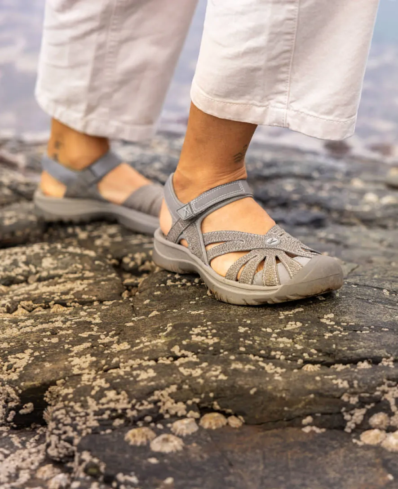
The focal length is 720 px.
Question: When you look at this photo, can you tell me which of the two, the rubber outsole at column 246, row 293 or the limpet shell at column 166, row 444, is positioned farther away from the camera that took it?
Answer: The rubber outsole

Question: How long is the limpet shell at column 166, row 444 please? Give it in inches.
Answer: 1.4 in

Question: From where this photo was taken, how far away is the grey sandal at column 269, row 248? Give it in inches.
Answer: 35.6 in

